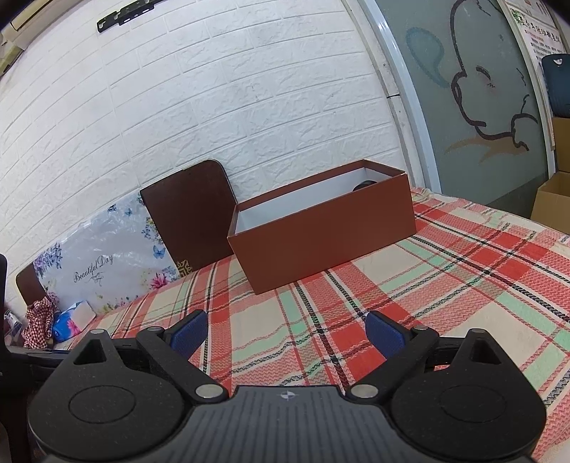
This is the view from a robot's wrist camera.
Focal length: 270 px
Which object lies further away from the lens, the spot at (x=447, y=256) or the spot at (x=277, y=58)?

the spot at (x=277, y=58)

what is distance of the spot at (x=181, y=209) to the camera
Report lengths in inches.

about 23 inches

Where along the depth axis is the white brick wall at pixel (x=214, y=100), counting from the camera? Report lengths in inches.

about 21 inches

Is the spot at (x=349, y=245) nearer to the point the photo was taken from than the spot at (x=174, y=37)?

yes

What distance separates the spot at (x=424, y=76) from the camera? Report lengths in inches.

about 23 inches

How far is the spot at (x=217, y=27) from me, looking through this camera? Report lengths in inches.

about 19 inches

